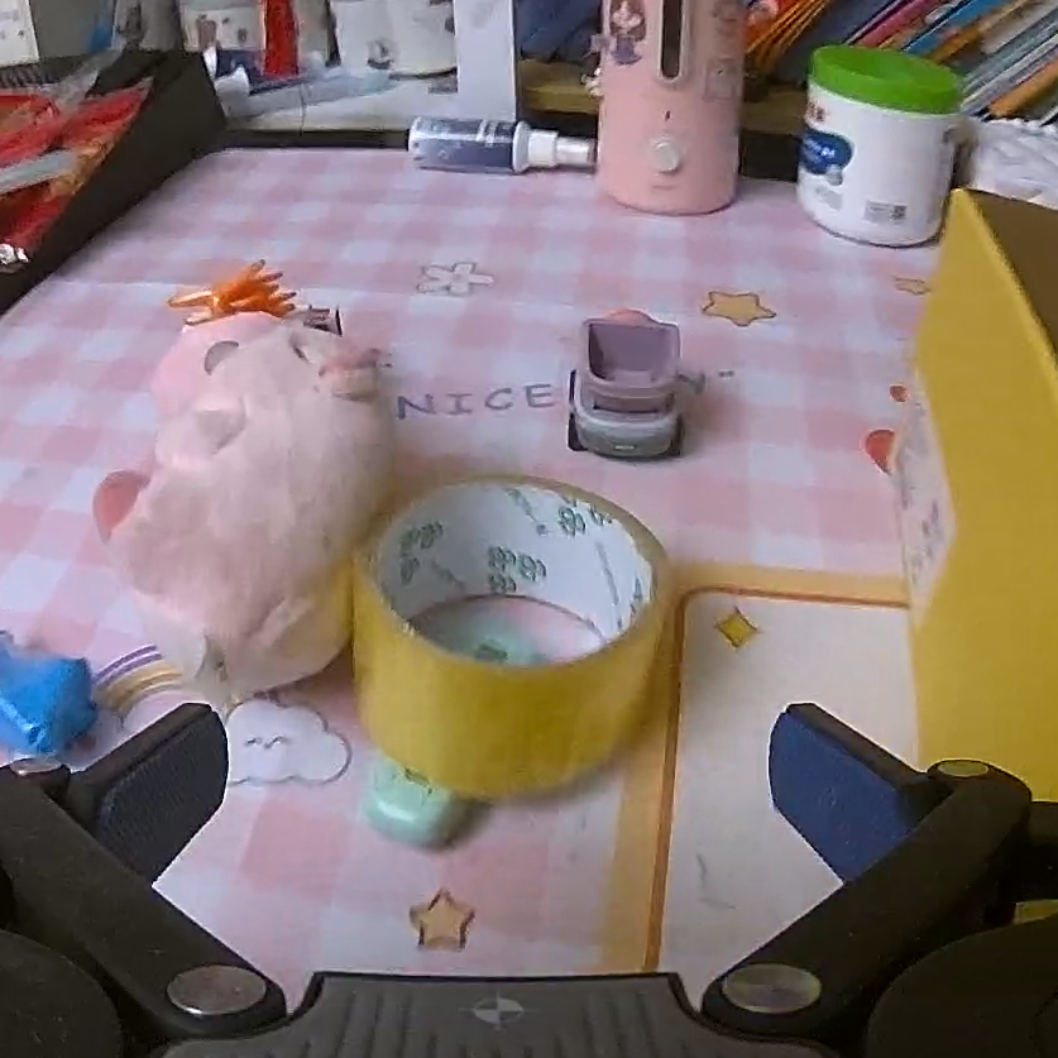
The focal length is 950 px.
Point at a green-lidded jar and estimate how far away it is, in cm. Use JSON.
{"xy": [881, 152], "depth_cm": 46.7}
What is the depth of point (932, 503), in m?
0.281
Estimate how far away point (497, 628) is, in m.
0.296
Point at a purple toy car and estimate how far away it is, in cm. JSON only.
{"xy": [625, 398], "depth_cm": 33.8}
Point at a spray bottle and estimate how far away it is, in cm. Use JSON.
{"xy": [496, 142], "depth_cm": 57.2}
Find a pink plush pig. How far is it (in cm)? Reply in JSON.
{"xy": [249, 487], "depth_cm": 23.7}
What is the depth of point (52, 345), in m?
0.445
